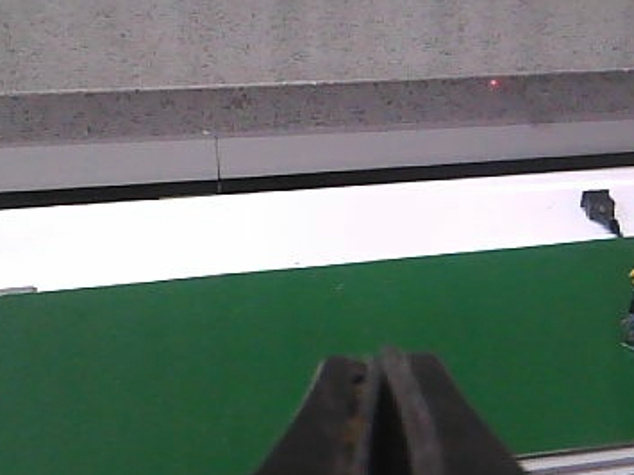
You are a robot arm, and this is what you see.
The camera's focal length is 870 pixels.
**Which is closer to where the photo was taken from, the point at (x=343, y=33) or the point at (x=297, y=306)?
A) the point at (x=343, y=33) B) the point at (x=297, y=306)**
B) the point at (x=297, y=306)

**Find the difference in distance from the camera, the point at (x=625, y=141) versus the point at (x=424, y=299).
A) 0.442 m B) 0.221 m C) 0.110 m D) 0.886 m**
B) 0.221 m

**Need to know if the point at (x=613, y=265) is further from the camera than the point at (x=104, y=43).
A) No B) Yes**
A) No

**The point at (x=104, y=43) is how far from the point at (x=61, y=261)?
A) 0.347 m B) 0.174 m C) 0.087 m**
B) 0.174 m

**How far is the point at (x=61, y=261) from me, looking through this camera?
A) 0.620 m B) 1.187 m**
A) 0.620 m

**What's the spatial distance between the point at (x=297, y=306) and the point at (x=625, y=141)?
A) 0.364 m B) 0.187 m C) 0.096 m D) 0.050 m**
A) 0.364 m

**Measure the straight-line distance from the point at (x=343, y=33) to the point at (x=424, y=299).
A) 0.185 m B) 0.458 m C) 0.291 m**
C) 0.291 m

